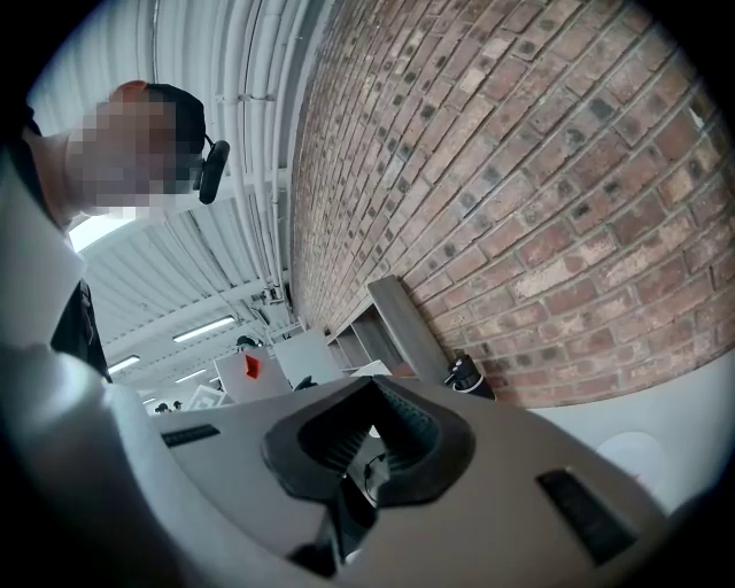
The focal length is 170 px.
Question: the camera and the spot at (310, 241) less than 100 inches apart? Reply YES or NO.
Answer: YES

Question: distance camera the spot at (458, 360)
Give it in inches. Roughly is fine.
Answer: approx. 16 inches

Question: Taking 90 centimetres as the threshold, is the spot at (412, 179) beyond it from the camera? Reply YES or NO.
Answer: NO

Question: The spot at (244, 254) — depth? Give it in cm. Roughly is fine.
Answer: approx. 207 centimetres

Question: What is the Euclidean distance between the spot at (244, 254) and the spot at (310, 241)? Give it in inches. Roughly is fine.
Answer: approx. 60 inches

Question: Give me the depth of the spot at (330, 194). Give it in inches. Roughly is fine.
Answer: approx. 31 inches

